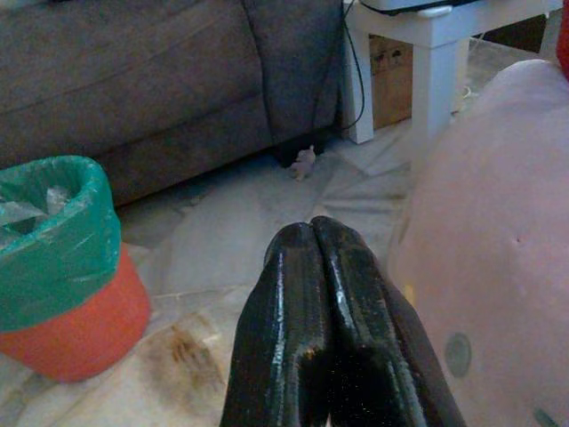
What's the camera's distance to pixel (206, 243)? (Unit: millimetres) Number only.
802
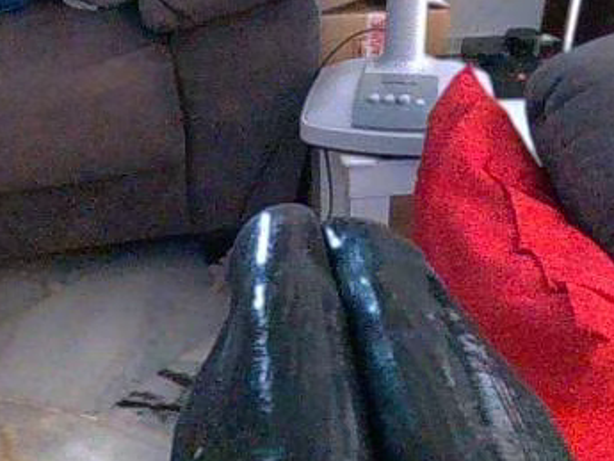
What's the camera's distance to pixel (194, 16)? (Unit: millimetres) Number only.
1020
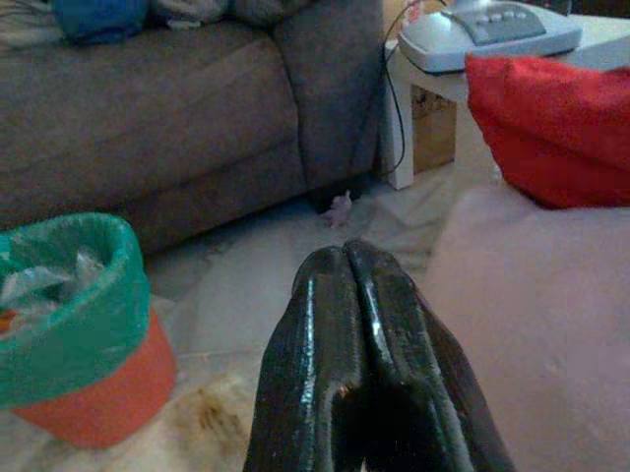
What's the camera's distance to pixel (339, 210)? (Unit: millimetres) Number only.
954
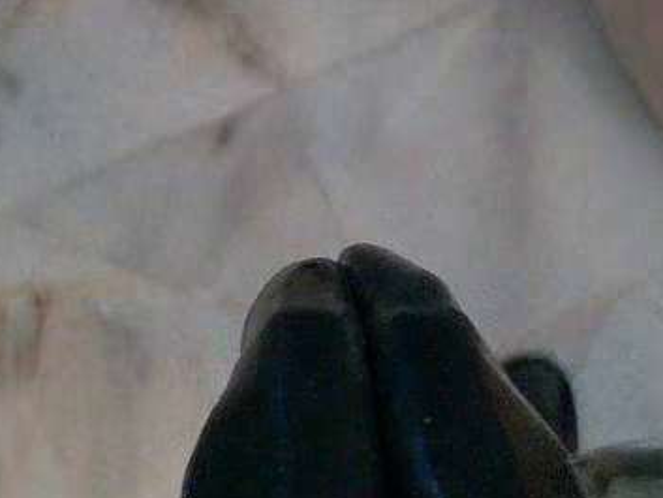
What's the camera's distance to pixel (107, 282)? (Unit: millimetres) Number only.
712
